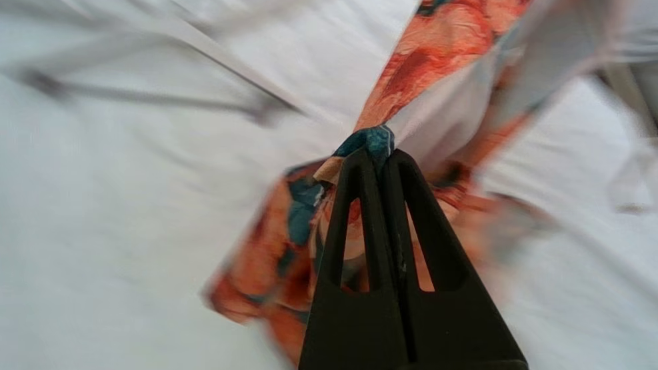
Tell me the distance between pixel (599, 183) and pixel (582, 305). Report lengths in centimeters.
20.3 cm
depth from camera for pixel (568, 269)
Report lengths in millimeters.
567 mm
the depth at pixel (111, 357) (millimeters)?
491 mm
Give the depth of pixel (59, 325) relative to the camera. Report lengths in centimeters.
50.3 cm
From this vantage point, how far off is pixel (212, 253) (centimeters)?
56.5 cm
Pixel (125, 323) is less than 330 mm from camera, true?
nope
